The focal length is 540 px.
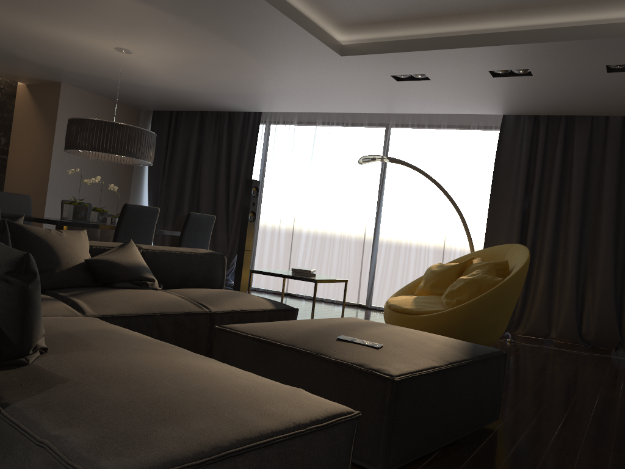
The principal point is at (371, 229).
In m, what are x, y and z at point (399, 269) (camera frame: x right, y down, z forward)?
(0.36, 0.53, 7.00)

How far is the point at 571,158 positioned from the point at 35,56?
6.08 meters

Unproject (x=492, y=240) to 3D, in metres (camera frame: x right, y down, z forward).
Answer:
(1.41, 0.14, 6.25)

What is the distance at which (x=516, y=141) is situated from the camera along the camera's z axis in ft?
20.5

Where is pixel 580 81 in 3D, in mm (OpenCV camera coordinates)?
(1859, -1314, 4783)

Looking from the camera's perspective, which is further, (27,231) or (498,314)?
(498,314)

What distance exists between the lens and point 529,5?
3.87 meters

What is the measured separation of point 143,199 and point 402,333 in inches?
275

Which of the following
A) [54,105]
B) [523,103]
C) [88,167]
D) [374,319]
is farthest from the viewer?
[88,167]

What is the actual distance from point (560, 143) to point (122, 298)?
16.0ft

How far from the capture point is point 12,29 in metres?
5.11

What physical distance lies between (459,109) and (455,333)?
3041 millimetres

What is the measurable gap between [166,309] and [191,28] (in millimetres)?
2802

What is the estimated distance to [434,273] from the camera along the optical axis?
4.92 metres

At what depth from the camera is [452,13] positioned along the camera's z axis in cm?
414

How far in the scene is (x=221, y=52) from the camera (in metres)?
5.08

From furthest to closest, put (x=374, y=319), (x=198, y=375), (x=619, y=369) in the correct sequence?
(x=374, y=319)
(x=619, y=369)
(x=198, y=375)

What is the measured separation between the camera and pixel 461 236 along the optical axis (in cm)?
676

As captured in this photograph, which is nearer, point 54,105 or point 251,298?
point 251,298

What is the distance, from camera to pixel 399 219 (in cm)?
707

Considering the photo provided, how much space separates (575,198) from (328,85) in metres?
2.96

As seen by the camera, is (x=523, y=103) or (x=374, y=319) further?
(x=374, y=319)

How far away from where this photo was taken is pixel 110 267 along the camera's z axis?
2991mm
